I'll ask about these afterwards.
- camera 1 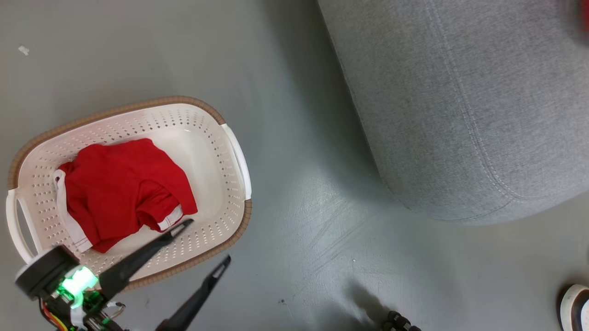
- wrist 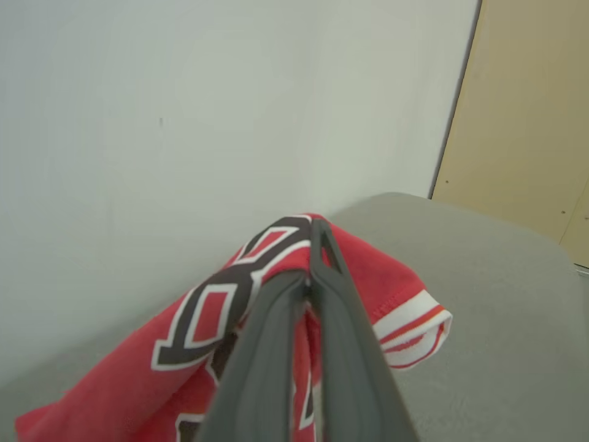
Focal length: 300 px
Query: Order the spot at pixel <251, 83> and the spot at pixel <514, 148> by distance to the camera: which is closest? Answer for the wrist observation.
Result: The spot at pixel <251, 83>.
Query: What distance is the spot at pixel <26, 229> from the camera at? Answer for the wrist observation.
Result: About 33.2 cm.
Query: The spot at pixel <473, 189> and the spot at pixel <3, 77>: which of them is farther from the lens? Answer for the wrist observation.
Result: The spot at pixel <473, 189>.
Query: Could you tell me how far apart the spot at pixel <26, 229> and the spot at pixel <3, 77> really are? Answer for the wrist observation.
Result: About 16.2 cm.
